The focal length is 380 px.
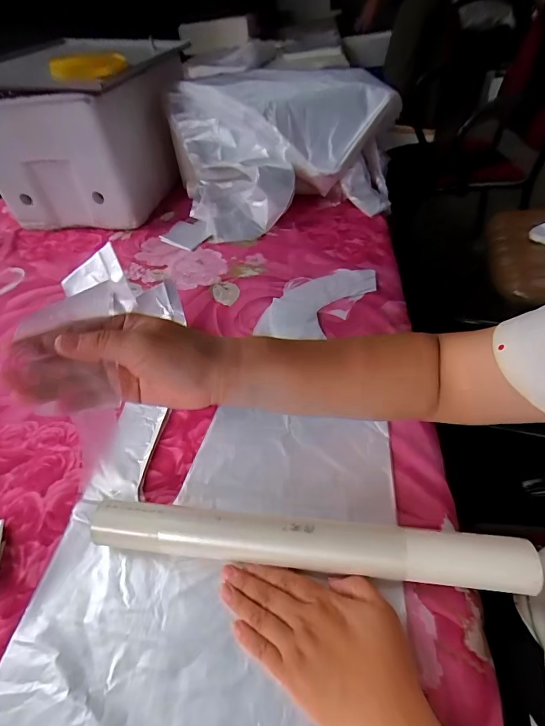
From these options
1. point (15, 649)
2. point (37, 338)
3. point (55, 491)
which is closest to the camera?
point (37, 338)

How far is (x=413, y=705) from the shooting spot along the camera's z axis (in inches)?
9.19

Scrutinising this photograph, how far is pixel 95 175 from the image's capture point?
2.223ft

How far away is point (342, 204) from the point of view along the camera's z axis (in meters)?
0.744

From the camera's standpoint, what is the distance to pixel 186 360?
0.794ft

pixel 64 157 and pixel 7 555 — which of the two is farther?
pixel 64 157

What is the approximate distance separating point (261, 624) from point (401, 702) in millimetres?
103

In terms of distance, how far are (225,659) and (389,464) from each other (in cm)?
21.9

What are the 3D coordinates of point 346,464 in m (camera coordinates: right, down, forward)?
(0.075, 0.104, 0.388)

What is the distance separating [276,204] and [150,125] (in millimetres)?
283

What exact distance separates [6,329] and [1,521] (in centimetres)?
32.1

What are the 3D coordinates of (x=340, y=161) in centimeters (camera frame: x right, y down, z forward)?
(12.8, -38.1, 71.9)

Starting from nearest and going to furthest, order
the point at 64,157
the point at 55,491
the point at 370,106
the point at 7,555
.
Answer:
the point at 7,555 < the point at 55,491 < the point at 64,157 < the point at 370,106

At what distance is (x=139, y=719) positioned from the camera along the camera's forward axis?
0.864 ft

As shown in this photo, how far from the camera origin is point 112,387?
0.265 metres

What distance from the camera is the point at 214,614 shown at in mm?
308

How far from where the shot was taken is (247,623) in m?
0.293

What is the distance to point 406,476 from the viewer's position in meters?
0.376

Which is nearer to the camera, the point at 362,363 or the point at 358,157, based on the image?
the point at 362,363

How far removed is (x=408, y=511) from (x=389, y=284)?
1.145ft

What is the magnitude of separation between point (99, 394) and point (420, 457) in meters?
0.308

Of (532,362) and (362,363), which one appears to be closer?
(532,362)

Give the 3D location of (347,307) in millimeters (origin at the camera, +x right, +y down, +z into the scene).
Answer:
(109, -81, 555)
